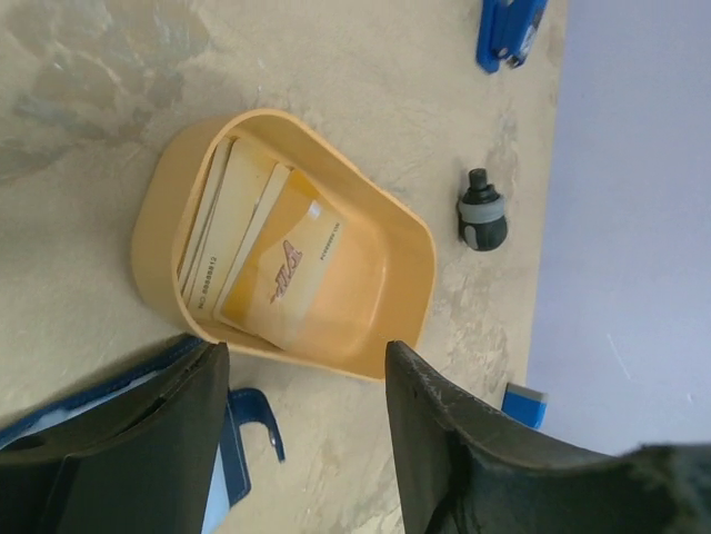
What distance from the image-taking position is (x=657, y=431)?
22.70 inches

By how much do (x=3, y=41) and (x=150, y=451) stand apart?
0.156 meters

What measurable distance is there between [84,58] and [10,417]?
0.453 feet

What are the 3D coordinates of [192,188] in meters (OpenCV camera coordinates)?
(-0.059, -0.028, 0.171)

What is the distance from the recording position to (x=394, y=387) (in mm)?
128

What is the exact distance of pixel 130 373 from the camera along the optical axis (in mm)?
201

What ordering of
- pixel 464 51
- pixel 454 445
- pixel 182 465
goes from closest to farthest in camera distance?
1. pixel 454 445
2. pixel 182 465
3. pixel 464 51

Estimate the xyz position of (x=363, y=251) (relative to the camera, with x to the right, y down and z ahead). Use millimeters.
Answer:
(5, -10, 316)

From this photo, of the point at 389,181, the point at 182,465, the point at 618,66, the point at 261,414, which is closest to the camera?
the point at 182,465

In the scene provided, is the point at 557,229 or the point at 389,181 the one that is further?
the point at 557,229

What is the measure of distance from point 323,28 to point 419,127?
0.372 ft

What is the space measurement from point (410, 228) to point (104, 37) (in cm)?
19.6

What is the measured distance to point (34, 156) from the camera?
0.166 meters

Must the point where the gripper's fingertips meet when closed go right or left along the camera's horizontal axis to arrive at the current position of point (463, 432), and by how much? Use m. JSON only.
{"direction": "right", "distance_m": 0.033}

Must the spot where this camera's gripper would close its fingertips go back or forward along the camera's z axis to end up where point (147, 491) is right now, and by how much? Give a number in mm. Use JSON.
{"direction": "back", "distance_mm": 69}

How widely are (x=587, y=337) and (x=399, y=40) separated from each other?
1.491ft

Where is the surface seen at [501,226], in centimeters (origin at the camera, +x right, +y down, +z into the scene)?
(12.2, -3.4, 40.8)

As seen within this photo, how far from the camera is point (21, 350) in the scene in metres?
0.170

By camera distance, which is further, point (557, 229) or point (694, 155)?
point (557, 229)

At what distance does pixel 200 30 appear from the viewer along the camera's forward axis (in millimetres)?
211

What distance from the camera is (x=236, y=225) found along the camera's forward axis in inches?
9.00

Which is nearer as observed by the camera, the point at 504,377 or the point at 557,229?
the point at 504,377

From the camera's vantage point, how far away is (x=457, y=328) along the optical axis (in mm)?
451

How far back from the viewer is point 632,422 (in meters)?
0.590

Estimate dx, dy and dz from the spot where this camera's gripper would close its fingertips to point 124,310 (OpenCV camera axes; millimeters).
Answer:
(-84, -8, 52)

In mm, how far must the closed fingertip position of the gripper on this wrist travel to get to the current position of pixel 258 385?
131

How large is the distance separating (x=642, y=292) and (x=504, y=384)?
0.193 m
